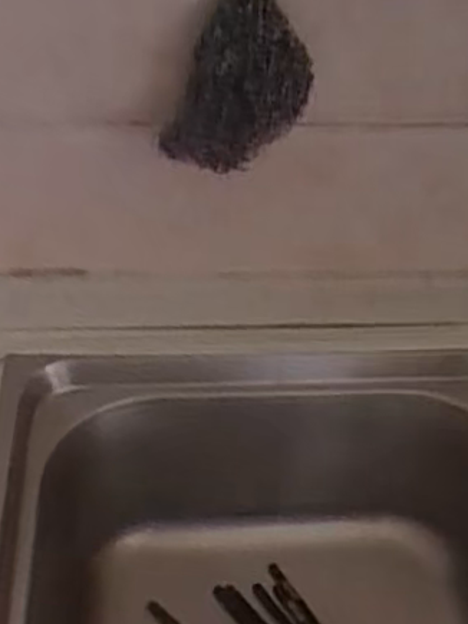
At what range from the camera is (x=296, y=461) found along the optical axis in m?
0.706

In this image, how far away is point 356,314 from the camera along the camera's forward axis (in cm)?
69.6

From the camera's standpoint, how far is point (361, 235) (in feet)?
2.177

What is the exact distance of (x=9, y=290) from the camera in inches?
26.11

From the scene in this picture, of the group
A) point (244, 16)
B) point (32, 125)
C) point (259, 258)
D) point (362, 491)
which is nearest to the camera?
point (244, 16)

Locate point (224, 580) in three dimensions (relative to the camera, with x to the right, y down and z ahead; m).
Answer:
(-0.008, 0.217, 0.723)

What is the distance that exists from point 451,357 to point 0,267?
33.4 cm

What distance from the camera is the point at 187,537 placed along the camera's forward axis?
0.723m

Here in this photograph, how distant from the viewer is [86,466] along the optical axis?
0.671 meters

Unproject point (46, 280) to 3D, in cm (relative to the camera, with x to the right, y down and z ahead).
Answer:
(-13.4, -2.2, 65.8)

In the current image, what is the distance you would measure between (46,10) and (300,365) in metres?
0.294

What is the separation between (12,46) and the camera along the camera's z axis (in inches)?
21.65

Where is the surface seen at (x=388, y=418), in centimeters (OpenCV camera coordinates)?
(11.8, 8.1, 68.6)

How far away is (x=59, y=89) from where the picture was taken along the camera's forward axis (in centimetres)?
55.4

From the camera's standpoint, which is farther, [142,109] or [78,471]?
[78,471]

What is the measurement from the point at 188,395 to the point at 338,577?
19.9 cm

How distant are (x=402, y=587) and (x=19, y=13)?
48.9 cm

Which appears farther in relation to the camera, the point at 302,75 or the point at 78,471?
the point at 78,471

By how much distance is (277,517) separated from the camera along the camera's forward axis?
0.729 meters

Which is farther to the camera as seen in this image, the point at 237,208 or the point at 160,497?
the point at 160,497

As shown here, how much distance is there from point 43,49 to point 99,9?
51 mm

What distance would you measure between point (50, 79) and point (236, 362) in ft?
0.758

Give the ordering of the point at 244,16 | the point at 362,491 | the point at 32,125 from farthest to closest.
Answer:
1. the point at 362,491
2. the point at 32,125
3. the point at 244,16
